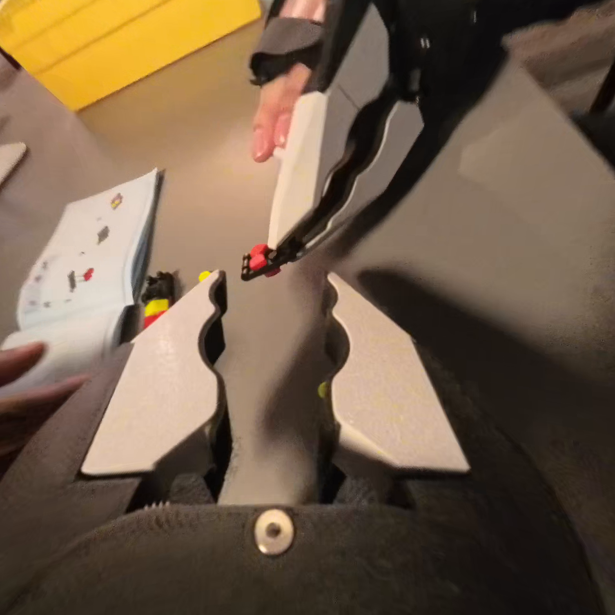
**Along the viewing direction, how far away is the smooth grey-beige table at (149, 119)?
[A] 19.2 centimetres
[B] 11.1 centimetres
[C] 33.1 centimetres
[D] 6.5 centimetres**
C

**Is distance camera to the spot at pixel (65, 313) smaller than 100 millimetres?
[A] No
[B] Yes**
A

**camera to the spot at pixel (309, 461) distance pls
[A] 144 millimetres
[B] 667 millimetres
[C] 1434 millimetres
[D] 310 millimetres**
A

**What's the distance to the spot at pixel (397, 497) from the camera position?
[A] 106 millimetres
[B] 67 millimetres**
B

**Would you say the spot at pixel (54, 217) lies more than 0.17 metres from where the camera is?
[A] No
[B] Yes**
B

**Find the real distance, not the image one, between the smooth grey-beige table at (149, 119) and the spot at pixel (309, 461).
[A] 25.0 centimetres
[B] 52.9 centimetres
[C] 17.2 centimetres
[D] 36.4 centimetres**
D

